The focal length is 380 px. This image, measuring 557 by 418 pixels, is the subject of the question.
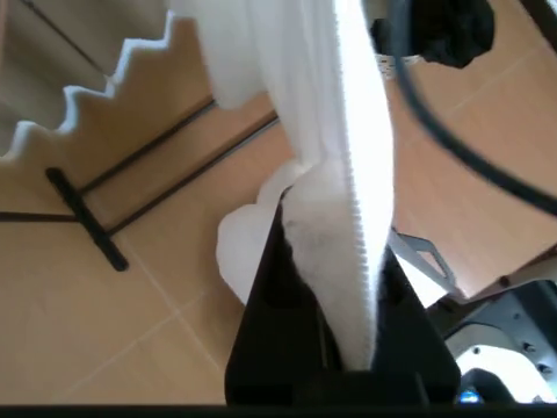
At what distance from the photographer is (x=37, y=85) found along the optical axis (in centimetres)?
110.4

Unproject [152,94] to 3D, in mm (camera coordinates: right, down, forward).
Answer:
(-425, -387, 1293)

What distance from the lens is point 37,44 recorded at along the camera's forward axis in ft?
3.146

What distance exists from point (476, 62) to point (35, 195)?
63.62 inches

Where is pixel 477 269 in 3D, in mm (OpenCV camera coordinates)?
(706, 216, 1319)

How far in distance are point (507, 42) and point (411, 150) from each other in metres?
0.580

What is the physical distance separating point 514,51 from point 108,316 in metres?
1.729

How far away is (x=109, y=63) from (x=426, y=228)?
1.184 meters

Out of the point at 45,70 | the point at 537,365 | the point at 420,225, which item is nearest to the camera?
the point at 537,365

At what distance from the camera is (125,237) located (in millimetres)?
1259

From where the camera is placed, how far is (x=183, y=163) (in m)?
1.286

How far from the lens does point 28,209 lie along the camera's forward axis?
1.247 metres

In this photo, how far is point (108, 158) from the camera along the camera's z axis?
1.272 metres

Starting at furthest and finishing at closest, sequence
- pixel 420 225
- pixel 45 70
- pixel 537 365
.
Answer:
1. pixel 420 225
2. pixel 45 70
3. pixel 537 365

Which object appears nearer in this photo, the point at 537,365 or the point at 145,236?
the point at 537,365

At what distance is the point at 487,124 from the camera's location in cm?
136.6

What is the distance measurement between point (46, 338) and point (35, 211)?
406 mm

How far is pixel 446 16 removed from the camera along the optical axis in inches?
38.90

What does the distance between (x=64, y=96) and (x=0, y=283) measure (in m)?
0.635

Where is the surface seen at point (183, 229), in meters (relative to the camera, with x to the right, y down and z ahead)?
(-0.313, 0.067, 1.271)

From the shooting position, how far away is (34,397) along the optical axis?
1.195m

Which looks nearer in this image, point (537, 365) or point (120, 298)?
point (537, 365)

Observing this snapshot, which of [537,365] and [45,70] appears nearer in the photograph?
[537,365]
